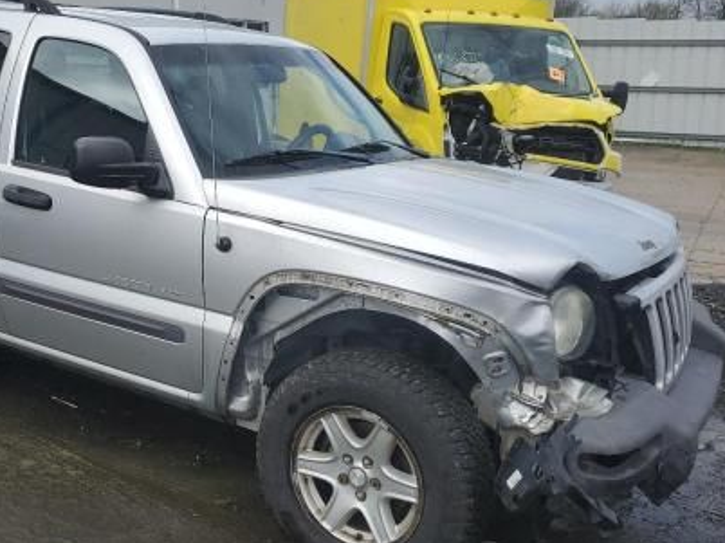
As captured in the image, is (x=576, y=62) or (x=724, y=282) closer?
(x=724, y=282)

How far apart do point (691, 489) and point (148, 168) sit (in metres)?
2.68

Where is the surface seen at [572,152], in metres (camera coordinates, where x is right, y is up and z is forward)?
(1.78, 1.01, 8.81)

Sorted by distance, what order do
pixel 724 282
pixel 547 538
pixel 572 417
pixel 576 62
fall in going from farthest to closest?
1. pixel 576 62
2. pixel 724 282
3. pixel 547 538
4. pixel 572 417

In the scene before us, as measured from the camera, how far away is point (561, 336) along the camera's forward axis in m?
3.24

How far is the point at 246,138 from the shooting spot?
13.2 feet

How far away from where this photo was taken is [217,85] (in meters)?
4.15

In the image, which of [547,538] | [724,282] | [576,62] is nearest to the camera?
[547,538]

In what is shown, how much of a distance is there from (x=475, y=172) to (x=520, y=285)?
1412 millimetres

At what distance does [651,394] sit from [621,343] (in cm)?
20

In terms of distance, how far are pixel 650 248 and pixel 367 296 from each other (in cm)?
113

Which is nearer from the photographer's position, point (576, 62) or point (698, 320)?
point (698, 320)

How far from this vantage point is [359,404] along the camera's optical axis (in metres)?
3.28

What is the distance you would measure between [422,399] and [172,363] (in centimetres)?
110

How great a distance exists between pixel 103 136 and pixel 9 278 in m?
0.78

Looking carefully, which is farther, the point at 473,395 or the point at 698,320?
the point at 698,320

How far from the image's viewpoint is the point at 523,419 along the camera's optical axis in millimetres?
3128

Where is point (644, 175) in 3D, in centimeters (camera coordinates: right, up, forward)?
(440, 149, 1632)

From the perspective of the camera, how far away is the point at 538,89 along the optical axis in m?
9.55

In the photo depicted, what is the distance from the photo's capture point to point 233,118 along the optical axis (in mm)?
4074

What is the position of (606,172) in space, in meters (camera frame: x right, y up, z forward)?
(2.10, 0.86, 8.98)

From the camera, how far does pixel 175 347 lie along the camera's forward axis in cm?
376

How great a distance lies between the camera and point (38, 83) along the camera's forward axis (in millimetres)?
4250
